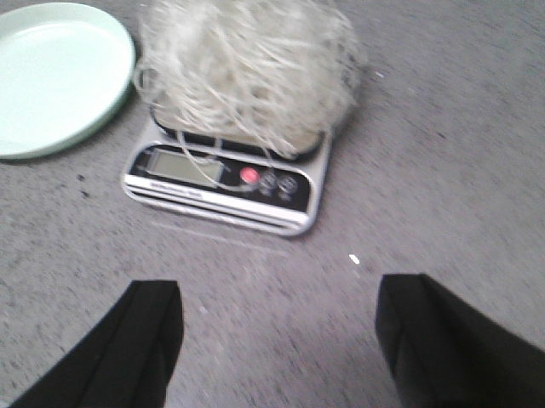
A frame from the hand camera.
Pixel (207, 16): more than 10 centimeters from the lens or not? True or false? True
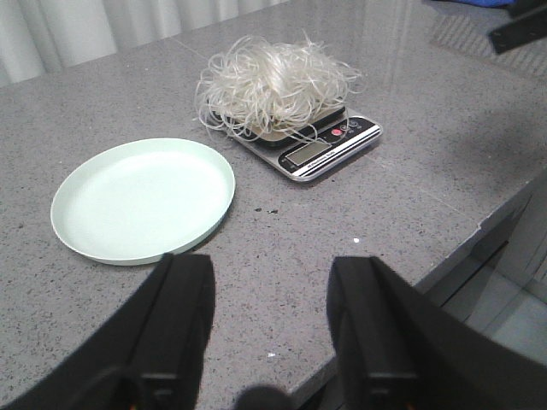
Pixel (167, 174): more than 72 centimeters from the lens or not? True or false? False
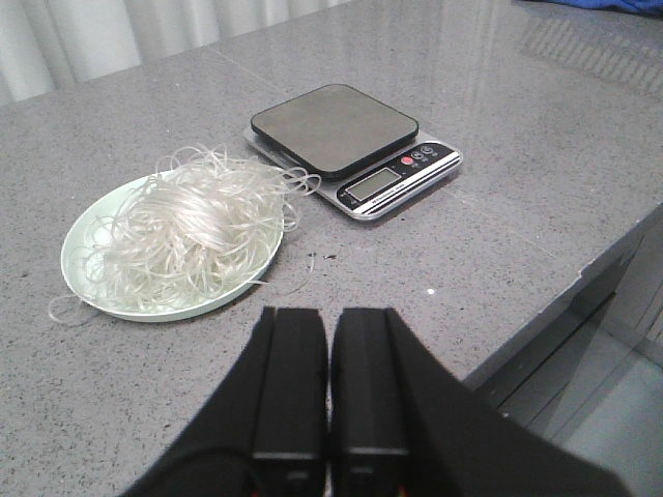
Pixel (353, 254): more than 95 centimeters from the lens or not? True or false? False
